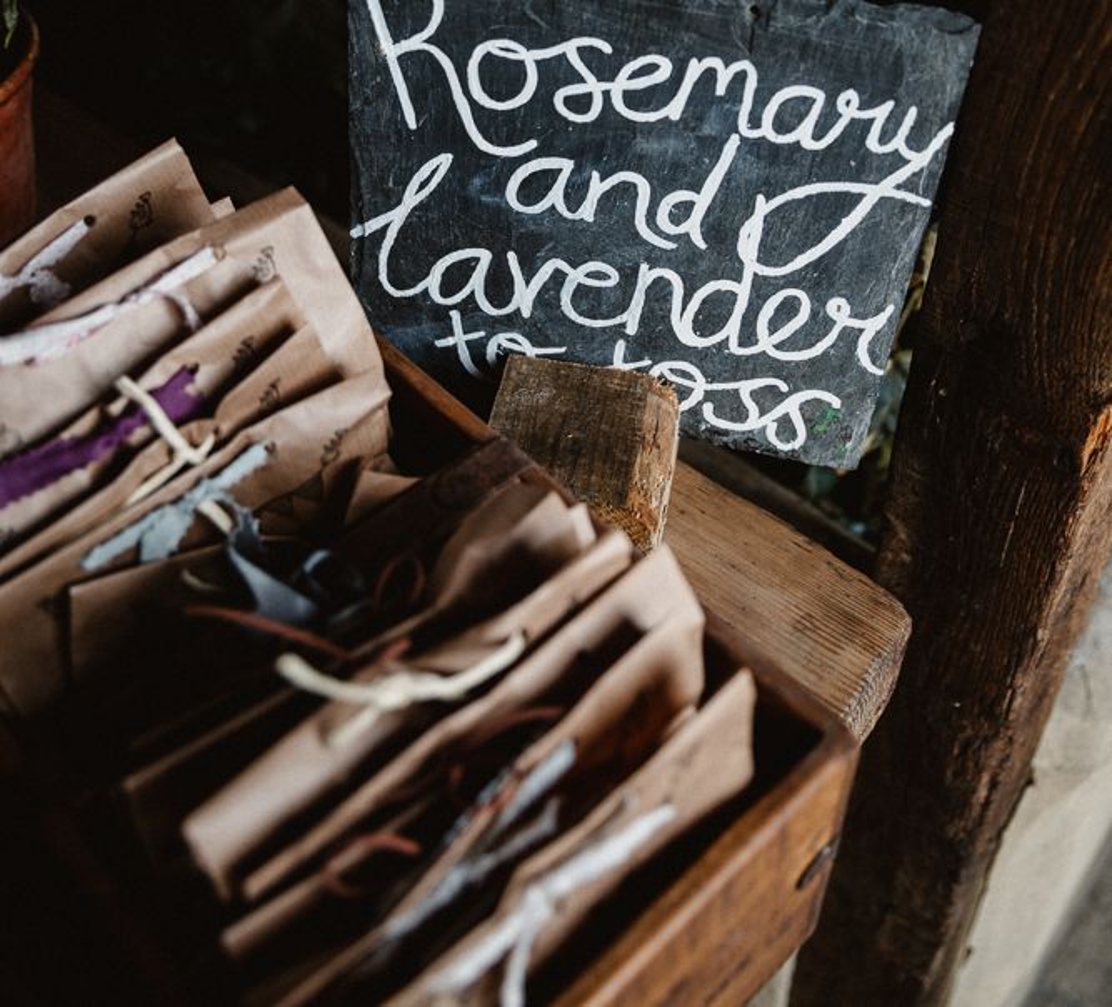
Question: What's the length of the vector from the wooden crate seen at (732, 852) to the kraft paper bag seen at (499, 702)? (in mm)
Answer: 73 mm

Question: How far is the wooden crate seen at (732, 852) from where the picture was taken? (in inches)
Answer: 17.9 in

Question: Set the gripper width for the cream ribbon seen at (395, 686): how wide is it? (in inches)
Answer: 0.4 in

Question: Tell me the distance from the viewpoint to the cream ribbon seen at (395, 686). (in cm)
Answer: 42.5 cm

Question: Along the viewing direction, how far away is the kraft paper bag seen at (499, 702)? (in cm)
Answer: 44.1 cm

